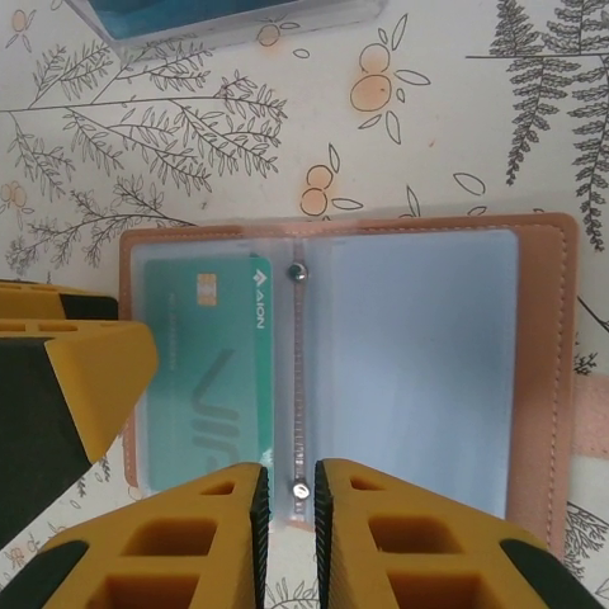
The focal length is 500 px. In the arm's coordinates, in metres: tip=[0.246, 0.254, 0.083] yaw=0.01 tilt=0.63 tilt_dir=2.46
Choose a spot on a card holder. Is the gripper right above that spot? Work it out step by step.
Card holder: pixel (359, 291)
Where the gripper would land: (396, 405)
Gap right in the image ≈ -0.012 m
Gap up in the image ≈ 0.034 m
Image right, in the arm's axes = (cos(yaw), sin(yaw)) = (cos(0.01), sin(0.01)) = (1.000, 0.010)
Image up, in the arm's axes = (-sin(yaw), cos(yaw)) = (-0.010, 1.000)
Move = gap right × image right + gap up × image up = -0.012 × (1.000, 0.010) + 0.034 × (-0.010, 1.000) = (-0.012, 0.034) m
Goal = tip + move = (0.246, 0.254) + (-0.012, 0.034) = (0.234, 0.288) m
Distance to move = √((-0.012)² + 0.034²) = 0.036 m
Lined up (within 0.02 m)? 0.036 ≥ 0.02, so no
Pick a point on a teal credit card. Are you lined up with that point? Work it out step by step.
Teal credit card: pixel (207, 314)
Where the gripper would land: (396, 405)
Gap right in the image ≈ -0.064 m
Gap up in the image ≈ 0.026 m
Image right, in the arm's axes = (cos(yaw), sin(yaw)) = (cos(0.01), sin(0.01)) = (1.000, 0.010)
Image up, in the arm's axes = (-sin(yaw), cos(yaw)) = (-0.010, 1.000)
Move = gap right × image right + gap up × image up = -0.064 × (1.000, 0.010) + 0.026 × (-0.010, 1.000) = (-0.064, 0.025) m
Goal = tip + move = (0.246, 0.254) + (-0.064, 0.025) = (0.182, 0.279) m
Distance to move = √((-0.064)² + 0.025²) = 0.069 m
Lined up (within 0.02 m)? 0.069 ≥ 0.02, so no
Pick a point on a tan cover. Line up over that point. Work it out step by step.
Tan cover: pixel (548, 235)
Where the gripper would land: (396, 405)
Gap right in the image ≈ 0.038 m
Gap up in the image ≈ 0.050 m
Image right, in the arm's axes = (cos(yaw), sin(yaw)) = (cos(0.01), sin(0.01)) = (1.000, 0.010)
Image up, in the arm's axes = (-sin(yaw), cos(yaw)) = (-0.010, 1.000)
Move = gap right × image right + gap up × image up = 0.038 × (1.000, 0.010) + 0.050 × (-0.010, 1.000) = (0.037, 0.050) m
Goal = tip + move = (0.246, 0.254) + (0.037, 0.050) = (0.283, 0.304) m
Distance to move = √(0.037² + 0.050²) = 0.062 m
Lined up to begin with (within 0.02 m)? 0.062 ≥ 0.02, so no
